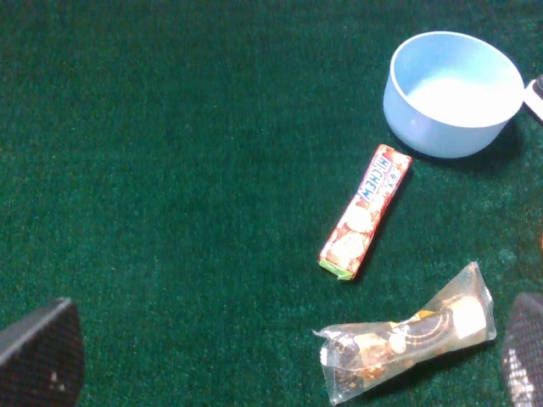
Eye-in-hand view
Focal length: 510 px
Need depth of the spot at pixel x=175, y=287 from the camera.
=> 38.2 cm
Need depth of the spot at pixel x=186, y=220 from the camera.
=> 41.2 cm
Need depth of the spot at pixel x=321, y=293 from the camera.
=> 38.6 cm
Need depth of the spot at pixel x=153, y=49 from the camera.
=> 51.6 cm
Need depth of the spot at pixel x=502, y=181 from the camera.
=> 45.6 cm
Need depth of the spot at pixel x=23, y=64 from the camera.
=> 49.6 cm
